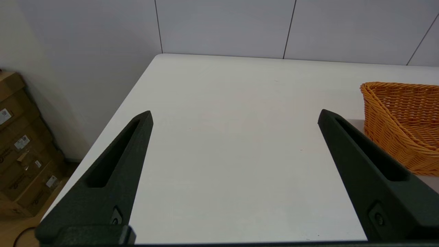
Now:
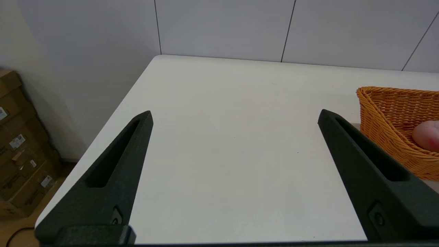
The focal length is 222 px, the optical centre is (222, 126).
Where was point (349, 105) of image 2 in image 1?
[352, 101]
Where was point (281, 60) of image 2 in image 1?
[283, 57]
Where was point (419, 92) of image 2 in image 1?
[425, 87]
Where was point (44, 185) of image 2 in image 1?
[49, 185]
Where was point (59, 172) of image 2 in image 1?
[64, 171]
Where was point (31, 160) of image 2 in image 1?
[36, 161]
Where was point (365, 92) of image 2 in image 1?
[369, 87]
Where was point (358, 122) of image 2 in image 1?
[363, 118]
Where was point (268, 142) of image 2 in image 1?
[271, 140]
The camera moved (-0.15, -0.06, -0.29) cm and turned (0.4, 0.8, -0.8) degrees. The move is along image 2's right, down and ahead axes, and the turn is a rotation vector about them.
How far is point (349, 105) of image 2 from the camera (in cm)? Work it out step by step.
Match in image 1: (352, 101)
Lens distortion: small
Without the rotation = (352, 101) rotated by (-0.4, -0.8, 0.8) degrees = (348, 105)
Parallax in x = 348 − 349 = -1 px, too small to triangulate
Estimated depth ≈ 50.2 cm
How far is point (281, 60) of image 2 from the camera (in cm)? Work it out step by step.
Match in image 1: (283, 57)
Lens distortion: small
Without the rotation = (283, 57) rotated by (-0.4, -0.8, 0.8) degrees = (280, 60)
Parallax in x = 280 − 281 = -1 px, too small to triangulate
Estimated depth ≈ 65.4 cm
